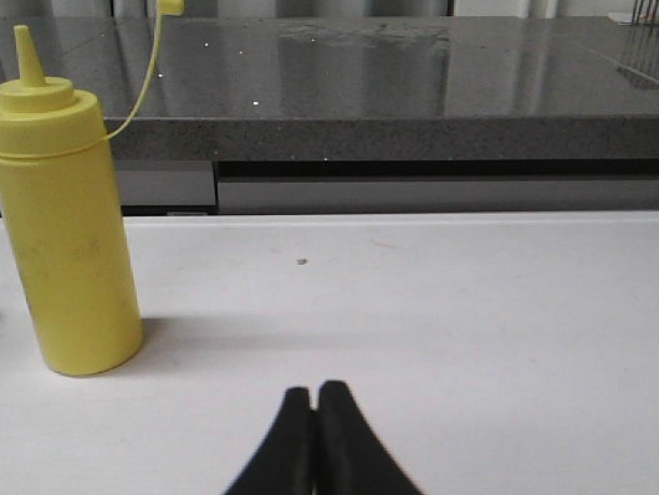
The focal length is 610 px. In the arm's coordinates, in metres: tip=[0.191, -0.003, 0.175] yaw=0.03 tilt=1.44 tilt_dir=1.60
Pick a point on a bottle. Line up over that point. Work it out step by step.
Bottle: pixel (62, 234)
Going straight down, the gripper lands: below the picture
Error right in the picture: about -0.141 m
Error up in the picture: about 0.213 m
Picture right, in the arm's axes = (cos(yaw), sin(yaw)) = (cos(0.03), sin(0.03)) = (1.000, 0.030)
Picture up, in the arm's axes = (-sin(yaw), cos(yaw)) = (-0.030, 1.000)
Move = error right * picture right + error up * picture up = -0.141 * (1.000, 0.030) + 0.213 * (-0.030, 1.000) = (-0.147, 0.209) m
New position = tip + move = (0.191, -0.003) + (-0.147, 0.209) = (0.044, 0.206) m
Length of the move = sqrt((-0.147)^2 + 0.209^2) = 0.256 m
Lined up before the move (within 0.02 m)? 0.256 >= 0.02, so no
